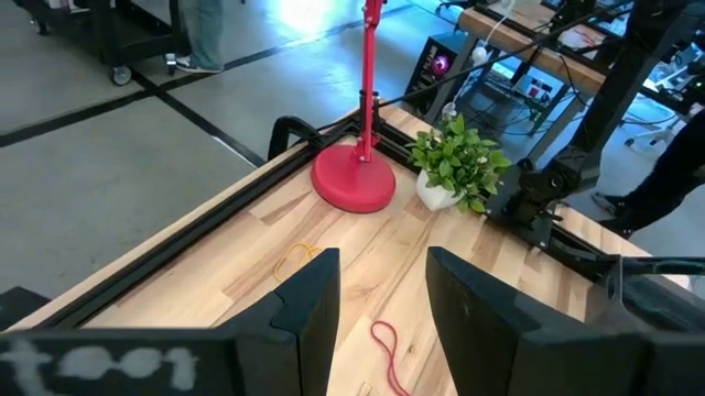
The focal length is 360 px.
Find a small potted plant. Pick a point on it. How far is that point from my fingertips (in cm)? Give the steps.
Where the fingertips would meet: at (387, 263), depth ≈ 11.0 cm
Small potted plant: at (461, 161), depth ≈ 55.9 cm
Forward = object depth - fingertip depth = 55.9 - 11.0 = 44.9 cm
Right of the fingertips ≈ 15.6 cm
Down from the fingertips ≈ -8.2 cm
Straight-line distance = √(forward² + right² + down²) = √(44.9² + 15.6² + (-8.2)²) = 48.2 cm
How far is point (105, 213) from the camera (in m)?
1.419
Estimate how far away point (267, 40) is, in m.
2.849
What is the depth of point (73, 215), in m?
1.375
